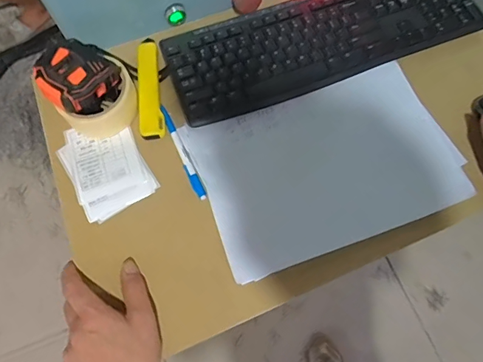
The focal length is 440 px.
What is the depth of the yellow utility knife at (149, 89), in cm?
57.0
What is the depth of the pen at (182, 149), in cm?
53.7
